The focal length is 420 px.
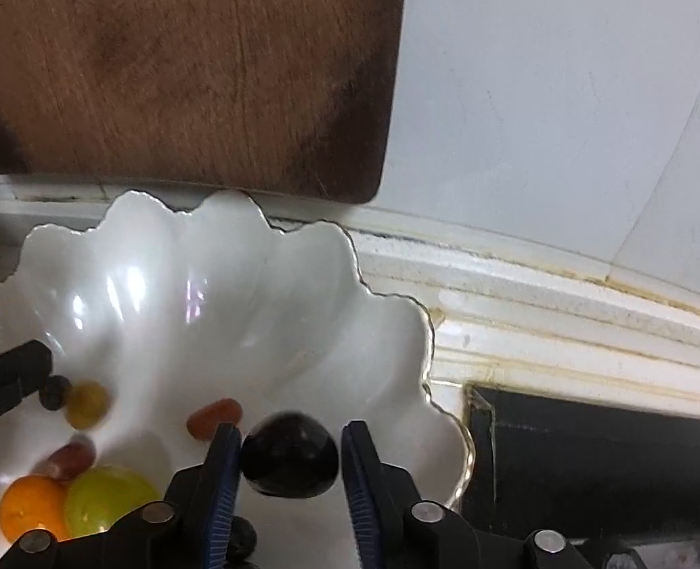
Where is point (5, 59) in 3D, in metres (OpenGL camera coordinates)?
(-0.165, 0.121, -0.133)

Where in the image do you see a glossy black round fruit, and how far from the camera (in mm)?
(289, 455), 104 mm

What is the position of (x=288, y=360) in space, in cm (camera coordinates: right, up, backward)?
(-3.3, -4.1, -22.3)

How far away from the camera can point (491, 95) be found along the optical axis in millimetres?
167

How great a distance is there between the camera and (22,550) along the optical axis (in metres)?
0.048

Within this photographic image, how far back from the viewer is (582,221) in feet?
0.683

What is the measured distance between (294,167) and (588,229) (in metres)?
0.166

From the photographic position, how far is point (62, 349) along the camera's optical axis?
0.674 feet

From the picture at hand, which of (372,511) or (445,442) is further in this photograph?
(445,442)

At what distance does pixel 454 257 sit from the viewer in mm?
241

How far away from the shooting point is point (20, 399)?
100 mm

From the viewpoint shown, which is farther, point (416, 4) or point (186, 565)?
point (416, 4)

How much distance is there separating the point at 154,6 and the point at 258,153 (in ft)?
0.258

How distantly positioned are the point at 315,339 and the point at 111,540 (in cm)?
16.4

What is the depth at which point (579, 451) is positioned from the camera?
0.684 feet

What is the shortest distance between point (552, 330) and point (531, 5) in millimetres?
200

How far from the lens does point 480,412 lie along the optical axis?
8.71 inches

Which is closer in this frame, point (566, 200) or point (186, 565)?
point (186, 565)
